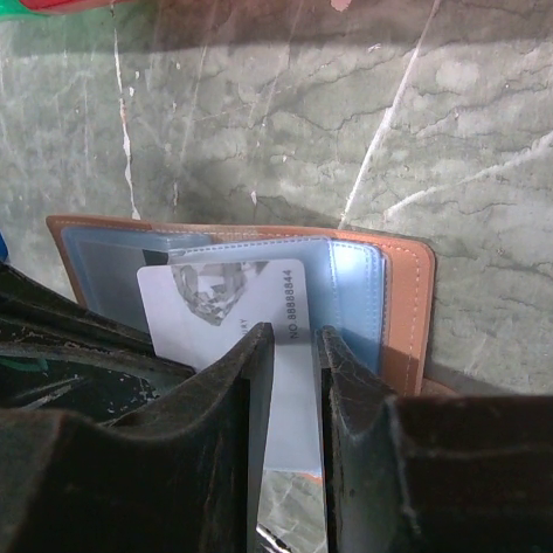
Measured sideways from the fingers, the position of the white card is 3.3 cm left.
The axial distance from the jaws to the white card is 0.6 cm.
